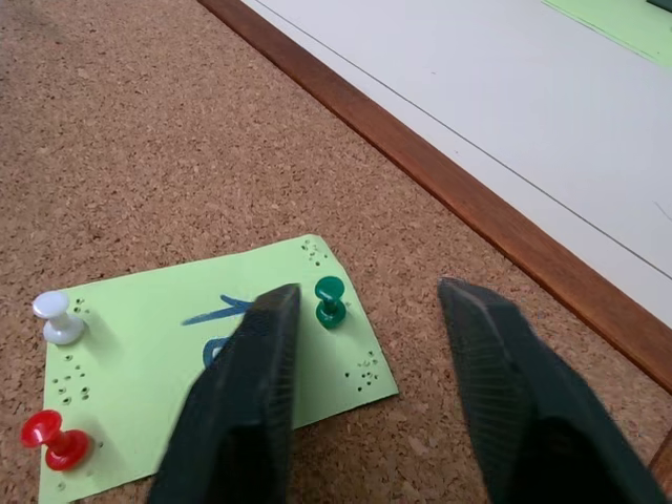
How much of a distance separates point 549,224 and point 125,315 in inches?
6.00

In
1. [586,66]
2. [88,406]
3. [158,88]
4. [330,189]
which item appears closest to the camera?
[88,406]

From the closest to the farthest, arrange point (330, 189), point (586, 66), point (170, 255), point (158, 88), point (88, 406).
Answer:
point (88, 406), point (170, 255), point (330, 189), point (158, 88), point (586, 66)

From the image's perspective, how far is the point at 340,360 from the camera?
10.3 centimetres

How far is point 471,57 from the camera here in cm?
23.6

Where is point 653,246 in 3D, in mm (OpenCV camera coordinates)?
(127, -2, 161)

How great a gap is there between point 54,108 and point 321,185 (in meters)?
0.10

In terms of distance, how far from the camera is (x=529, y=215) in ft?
0.54

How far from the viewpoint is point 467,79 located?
0.722ft

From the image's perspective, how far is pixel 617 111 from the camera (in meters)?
0.22

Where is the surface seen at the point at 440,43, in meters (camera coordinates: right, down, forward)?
(0.064, -0.123, 0.241)

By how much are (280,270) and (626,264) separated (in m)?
0.13

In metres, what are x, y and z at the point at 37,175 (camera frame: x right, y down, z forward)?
(-0.091, -0.024, 0.126)

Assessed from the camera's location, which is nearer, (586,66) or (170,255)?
(170,255)

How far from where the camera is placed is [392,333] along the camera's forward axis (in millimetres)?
110

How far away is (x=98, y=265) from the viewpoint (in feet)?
0.36

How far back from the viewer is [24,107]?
0.14m

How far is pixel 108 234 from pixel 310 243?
0.06 m

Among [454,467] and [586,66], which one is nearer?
[454,467]

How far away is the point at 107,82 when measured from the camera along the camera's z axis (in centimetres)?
15.9

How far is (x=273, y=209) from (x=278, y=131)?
3.9cm

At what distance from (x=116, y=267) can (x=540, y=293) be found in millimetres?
123

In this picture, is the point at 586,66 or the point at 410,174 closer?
the point at 410,174
